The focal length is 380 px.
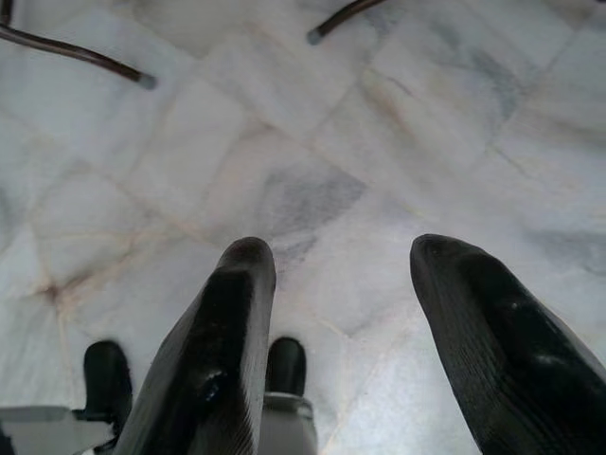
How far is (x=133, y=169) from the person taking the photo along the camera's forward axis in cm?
71.2

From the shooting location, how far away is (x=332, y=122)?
721 mm

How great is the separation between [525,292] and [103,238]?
0.74m

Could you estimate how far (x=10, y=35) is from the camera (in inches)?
26.15

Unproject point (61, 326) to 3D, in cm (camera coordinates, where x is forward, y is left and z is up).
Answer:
(66.0, 42.7, -18.4)

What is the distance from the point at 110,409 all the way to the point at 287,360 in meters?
0.28

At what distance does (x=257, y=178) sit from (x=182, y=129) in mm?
178

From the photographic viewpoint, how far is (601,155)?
72.8 centimetres

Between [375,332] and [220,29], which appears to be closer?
[375,332]

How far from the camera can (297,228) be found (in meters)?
0.69

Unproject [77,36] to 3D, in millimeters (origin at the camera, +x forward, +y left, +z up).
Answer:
(819, 494, 404)

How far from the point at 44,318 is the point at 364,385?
570mm

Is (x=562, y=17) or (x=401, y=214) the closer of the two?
(x=401, y=214)

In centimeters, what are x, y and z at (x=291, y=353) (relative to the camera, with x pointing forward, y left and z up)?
(62.5, 2.1, -21.6)

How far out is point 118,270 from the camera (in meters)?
0.68

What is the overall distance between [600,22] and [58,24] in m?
1.19

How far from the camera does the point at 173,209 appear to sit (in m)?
0.69

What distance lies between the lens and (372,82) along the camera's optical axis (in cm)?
73.7

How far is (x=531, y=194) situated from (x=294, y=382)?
1.780 feet

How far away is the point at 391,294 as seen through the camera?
664 millimetres

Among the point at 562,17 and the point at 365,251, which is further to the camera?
the point at 562,17
